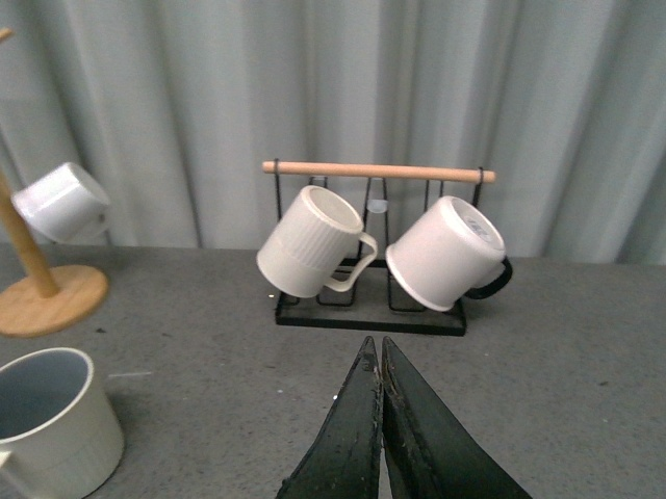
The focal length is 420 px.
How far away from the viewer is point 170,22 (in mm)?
484

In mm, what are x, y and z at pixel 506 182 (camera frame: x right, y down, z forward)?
(251, -105, 602)

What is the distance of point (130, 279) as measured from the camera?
0.580 m

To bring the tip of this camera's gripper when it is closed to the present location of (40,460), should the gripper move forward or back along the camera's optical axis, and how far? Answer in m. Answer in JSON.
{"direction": "forward", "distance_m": 0.179}

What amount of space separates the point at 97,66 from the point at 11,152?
0.177m

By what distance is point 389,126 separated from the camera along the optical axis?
22.00 inches

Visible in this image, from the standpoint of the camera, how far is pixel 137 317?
512mm

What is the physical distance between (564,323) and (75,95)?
67.9 centimetres

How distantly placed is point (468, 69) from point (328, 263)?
0.298 meters

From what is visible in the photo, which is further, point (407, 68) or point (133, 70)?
point (407, 68)

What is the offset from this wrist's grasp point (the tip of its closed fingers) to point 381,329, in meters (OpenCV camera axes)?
(0.048, 0.066, 0.389)

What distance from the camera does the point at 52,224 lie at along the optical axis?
45.0 centimetres

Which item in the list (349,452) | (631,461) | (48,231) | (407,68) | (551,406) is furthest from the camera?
(407,68)

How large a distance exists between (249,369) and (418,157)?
0.372m

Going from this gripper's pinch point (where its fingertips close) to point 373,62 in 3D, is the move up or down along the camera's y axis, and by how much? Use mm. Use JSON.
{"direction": "up", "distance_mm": 254}

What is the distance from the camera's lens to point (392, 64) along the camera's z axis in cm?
51.6

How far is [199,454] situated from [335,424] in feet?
1.130

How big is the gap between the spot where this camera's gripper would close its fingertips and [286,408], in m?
0.329

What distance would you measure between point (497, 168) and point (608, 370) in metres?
0.301

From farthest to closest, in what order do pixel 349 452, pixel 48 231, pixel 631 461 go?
pixel 48 231, pixel 631 461, pixel 349 452

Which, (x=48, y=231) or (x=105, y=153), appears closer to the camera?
(x=48, y=231)

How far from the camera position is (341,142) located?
0.568 metres

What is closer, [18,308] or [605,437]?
[605,437]

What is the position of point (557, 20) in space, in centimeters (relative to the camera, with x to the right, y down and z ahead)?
(26.1, -27.4, 47.9)

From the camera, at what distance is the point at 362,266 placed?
46.4 centimetres

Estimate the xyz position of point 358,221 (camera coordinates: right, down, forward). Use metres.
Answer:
(0.027, -0.036, 0.455)

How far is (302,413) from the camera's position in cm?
39.5
